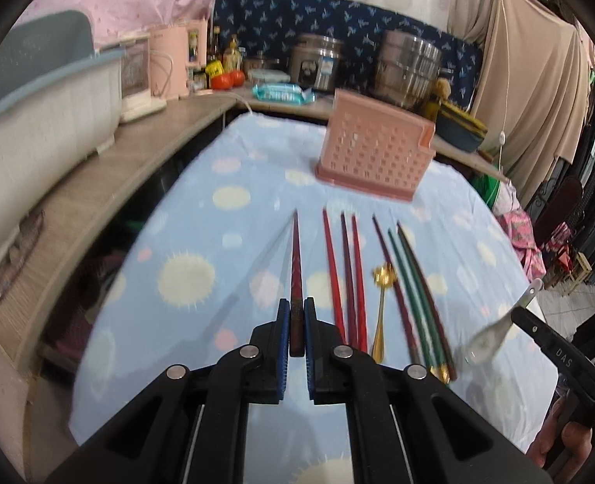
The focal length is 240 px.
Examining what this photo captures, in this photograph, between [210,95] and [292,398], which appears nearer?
[292,398]

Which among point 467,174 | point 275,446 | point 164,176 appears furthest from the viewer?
point 467,174

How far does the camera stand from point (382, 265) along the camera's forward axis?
0.926 ft

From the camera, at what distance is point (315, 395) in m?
0.061

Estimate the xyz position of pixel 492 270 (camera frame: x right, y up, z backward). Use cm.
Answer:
(34.1, -5.0, -31.2)

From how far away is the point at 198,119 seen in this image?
419 millimetres

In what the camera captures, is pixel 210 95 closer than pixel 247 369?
No

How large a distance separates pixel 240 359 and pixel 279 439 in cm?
13.4

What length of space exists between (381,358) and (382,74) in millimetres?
961

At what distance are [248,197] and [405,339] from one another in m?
0.264

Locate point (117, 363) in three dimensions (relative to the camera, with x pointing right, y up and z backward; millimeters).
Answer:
(-162, -109, -149)

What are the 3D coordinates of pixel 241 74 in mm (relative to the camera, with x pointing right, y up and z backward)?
(-221, 670, -766)

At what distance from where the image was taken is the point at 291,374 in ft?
0.590

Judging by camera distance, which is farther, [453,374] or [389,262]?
[389,262]

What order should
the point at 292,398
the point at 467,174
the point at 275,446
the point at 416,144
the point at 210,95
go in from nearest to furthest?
the point at 275,446 < the point at 292,398 < the point at 416,144 < the point at 210,95 < the point at 467,174

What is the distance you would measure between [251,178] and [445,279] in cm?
32.0

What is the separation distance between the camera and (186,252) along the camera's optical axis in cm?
24.4

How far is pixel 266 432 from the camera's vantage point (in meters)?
0.141

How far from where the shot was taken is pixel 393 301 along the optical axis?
0.248 meters

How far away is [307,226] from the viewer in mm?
303

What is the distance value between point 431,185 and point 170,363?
22.29 inches

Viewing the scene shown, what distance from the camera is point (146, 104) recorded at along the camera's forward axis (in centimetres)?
42.2

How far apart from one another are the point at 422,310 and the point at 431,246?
124mm
